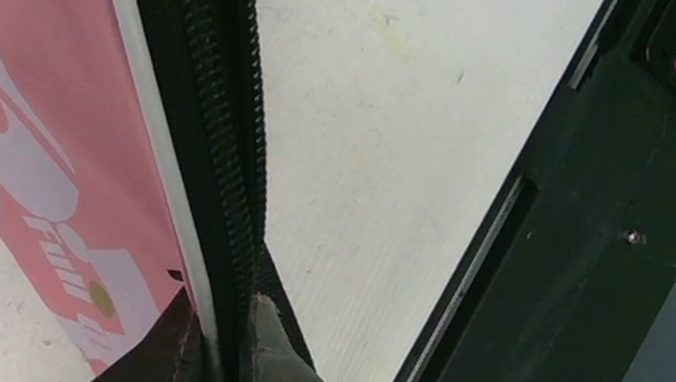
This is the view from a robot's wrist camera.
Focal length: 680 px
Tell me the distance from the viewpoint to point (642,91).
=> 0.415 m.
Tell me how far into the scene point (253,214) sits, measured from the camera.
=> 0.106 m.
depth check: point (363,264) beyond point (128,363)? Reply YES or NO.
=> YES.
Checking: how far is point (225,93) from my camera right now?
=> 0.094 m.
